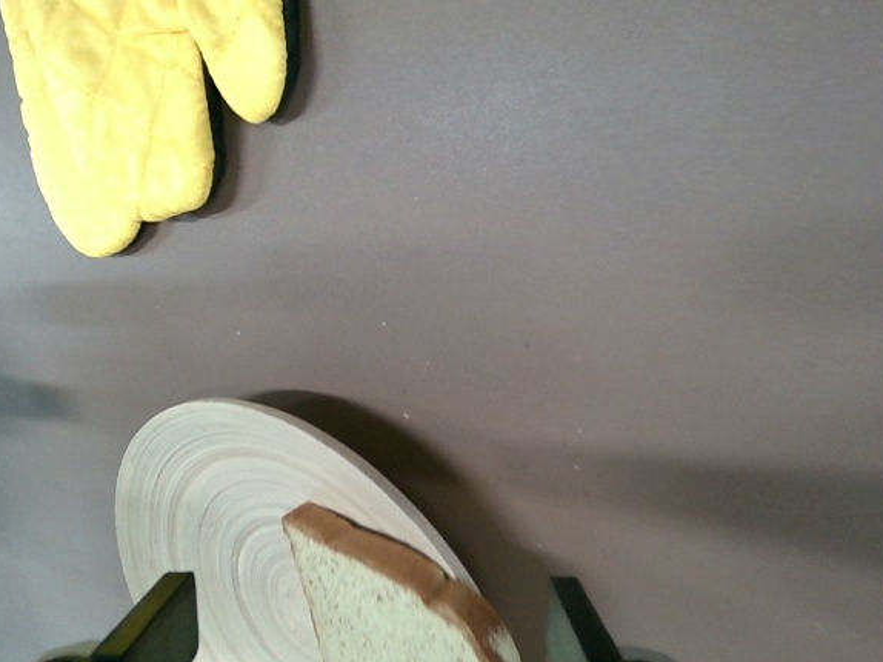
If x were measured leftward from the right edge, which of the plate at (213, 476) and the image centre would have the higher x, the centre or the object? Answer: the object
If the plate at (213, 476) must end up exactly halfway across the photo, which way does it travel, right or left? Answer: right
